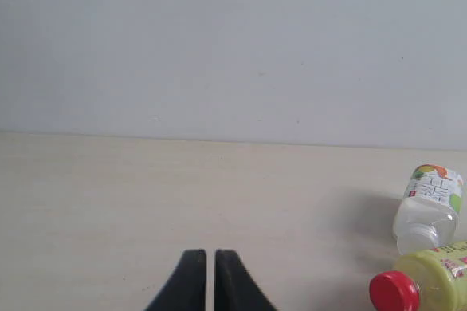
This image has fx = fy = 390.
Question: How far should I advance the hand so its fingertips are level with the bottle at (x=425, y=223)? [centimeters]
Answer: around 28.7 centimeters

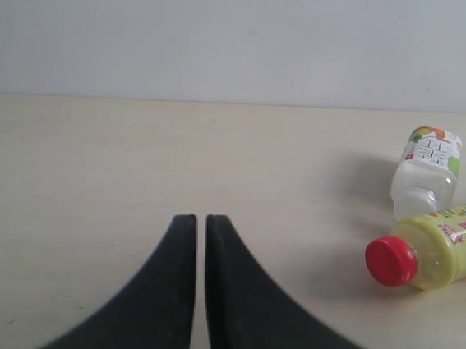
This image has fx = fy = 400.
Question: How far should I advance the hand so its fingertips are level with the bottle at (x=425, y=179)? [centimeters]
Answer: around 29.3 centimeters

